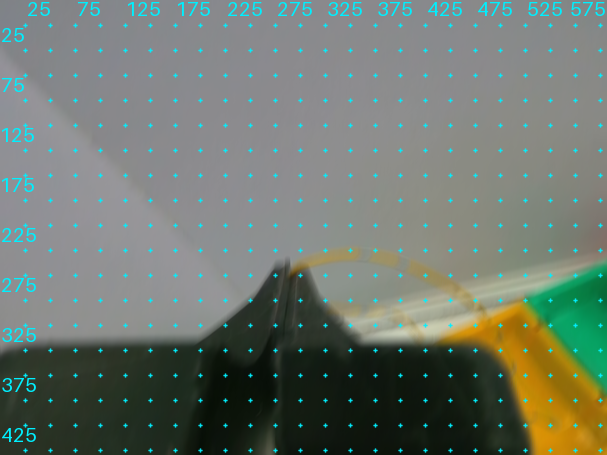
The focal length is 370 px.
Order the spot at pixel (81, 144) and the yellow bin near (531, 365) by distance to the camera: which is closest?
The spot at pixel (81, 144).
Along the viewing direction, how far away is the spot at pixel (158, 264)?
The spot at pixel (158, 264) sits about 0.362 meters away.
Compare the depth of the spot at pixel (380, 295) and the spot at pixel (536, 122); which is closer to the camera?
The spot at pixel (536, 122) is in front.
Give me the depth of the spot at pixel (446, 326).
0.542 meters.
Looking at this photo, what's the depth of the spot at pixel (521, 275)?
It's roughly 0.554 meters from the lens.
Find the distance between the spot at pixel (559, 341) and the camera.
Somewhere near 0.413 meters.
